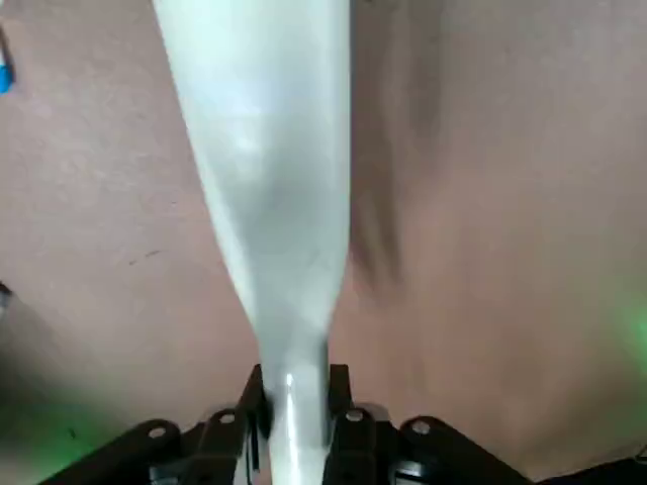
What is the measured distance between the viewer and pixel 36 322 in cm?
21.6

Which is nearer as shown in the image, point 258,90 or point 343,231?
point 258,90

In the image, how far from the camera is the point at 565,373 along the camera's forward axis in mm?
355

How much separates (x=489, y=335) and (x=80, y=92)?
0.290 m

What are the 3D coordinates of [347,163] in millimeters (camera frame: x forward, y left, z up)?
(112, -6, 23)

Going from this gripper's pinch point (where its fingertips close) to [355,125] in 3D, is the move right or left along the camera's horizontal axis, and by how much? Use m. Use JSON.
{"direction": "right", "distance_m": 0.022}

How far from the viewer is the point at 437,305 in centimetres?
25.9

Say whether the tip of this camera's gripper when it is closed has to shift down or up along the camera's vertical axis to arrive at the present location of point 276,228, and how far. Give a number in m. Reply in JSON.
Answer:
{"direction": "up", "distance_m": 0.059}

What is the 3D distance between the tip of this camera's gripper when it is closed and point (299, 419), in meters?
0.025

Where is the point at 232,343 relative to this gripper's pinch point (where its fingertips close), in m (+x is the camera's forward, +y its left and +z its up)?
(0.098, 0.052, -0.009)

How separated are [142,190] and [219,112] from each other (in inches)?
3.83

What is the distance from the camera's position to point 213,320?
236 mm

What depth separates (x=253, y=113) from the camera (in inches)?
3.65

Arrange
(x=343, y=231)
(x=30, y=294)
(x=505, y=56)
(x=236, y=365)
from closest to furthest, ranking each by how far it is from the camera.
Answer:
(x=343, y=231) → (x=505, y=56) → (x=30, y=294) → (x=236, y=365)

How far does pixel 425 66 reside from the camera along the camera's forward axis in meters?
0.154

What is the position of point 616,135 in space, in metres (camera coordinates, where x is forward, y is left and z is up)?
(0.190, -0.143, 0.053)

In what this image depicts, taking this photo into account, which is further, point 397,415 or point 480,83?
point 397,415

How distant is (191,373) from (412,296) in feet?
0.524

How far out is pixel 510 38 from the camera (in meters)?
0.152

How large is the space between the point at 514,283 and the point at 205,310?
0.642 ft

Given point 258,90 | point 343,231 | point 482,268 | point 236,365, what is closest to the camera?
point 258,90

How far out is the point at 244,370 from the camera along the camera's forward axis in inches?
10.87

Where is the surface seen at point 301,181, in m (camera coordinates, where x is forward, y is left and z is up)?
(0.103, 0.006, 0.016)

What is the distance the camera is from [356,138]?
0.171 m

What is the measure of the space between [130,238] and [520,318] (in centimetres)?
26.1

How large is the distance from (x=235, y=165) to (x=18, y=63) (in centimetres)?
9.9

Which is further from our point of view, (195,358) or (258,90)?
(195,358)
